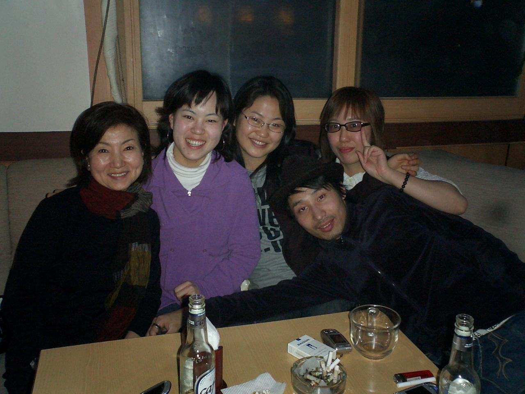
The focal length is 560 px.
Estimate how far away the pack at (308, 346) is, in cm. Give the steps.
Edges: (287, 352), (335, 350)
Physical size ≈ 10.2 cm
Size in the image = sqrt((335 - 287)^2 + (352 - 350)^2) = 48 px
Depth = focal length * physical size / size in the image = 560 * 10.2 / 48 = 119.0 cm
